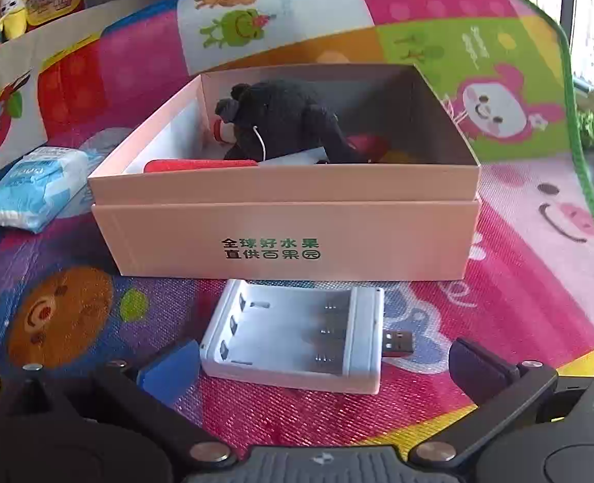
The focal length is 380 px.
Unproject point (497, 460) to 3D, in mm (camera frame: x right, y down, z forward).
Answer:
(32, 36, 48)

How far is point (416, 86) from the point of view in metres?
0.29

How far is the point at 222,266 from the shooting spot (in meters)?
0.20

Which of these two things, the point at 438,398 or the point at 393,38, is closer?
the point at 438,398

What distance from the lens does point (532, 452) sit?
4.8cm

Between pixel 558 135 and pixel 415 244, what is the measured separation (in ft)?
0.89

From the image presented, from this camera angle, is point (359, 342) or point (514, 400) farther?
point (359, 342)

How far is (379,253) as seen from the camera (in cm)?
18.4

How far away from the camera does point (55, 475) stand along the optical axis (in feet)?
0.14

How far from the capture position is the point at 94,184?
0.585 feet

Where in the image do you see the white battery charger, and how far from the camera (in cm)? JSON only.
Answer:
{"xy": [297, 339], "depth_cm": 16.0}

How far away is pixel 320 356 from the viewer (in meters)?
0.15

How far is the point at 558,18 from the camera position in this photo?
1.79 meters

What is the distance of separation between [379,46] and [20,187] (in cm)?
36.2

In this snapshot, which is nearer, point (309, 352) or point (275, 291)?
point (309, 352)

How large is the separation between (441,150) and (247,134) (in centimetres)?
12.4

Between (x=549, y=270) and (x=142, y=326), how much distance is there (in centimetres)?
23.5

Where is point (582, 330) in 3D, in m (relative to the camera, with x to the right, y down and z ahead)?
(0.149, 0.046, 0.156)
